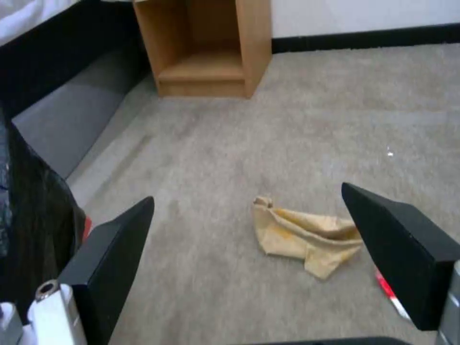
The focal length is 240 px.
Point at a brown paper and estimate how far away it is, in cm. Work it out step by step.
Pixel: (325, 241)
Endpoints: (255, 227), (353, 254)
Size in pixels = √((353 − 255)² + (254 − 227)²) = 102 px
Actual size ≈ 16.4 cm
Distance = focal length × actual size ÷ size in pixels = 240 × 16.4 ÷ 102 = 38.6 cm
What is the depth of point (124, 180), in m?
0.67
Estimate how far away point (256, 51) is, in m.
0.84
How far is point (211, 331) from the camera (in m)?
0.37
